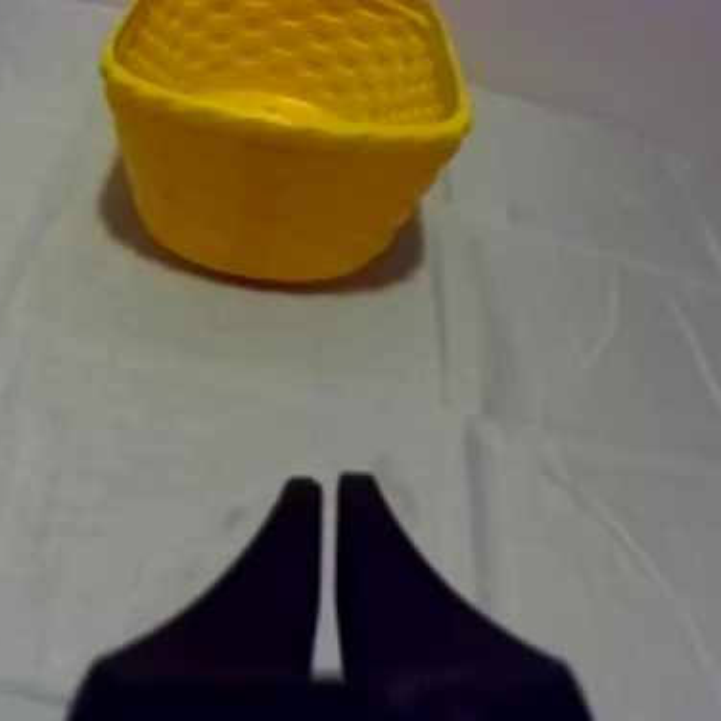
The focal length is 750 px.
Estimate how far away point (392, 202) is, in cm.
34.6
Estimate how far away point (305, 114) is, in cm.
48.7
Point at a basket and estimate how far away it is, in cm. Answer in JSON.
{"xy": [284, 142], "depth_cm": 29.7}
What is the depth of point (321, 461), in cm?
31.7
